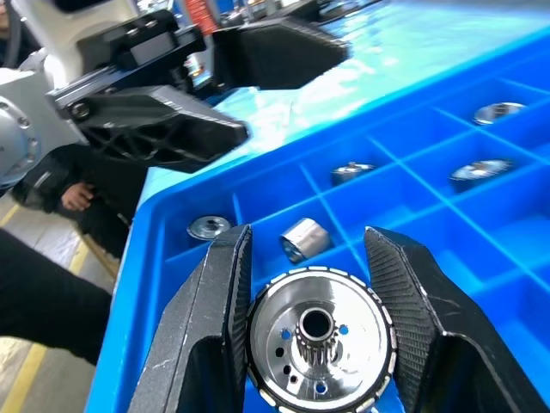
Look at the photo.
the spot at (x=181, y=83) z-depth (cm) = 14.6
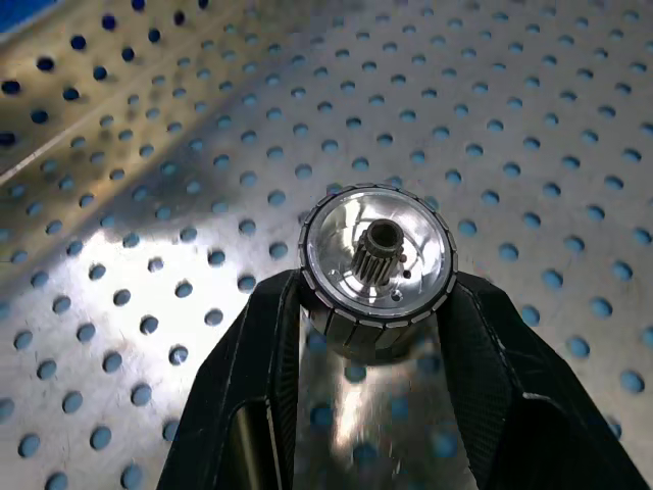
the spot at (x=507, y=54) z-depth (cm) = 16.9
